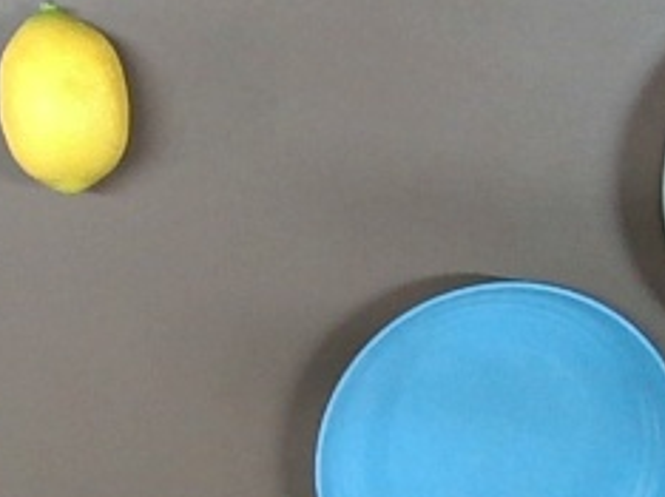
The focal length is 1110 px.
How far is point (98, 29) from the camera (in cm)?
57.0
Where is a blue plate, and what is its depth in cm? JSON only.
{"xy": [510, 418], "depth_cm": 59.1}
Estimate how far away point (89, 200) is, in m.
0.582
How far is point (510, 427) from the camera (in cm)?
59.2
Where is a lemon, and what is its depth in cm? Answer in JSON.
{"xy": [61, 83], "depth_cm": 51.7}
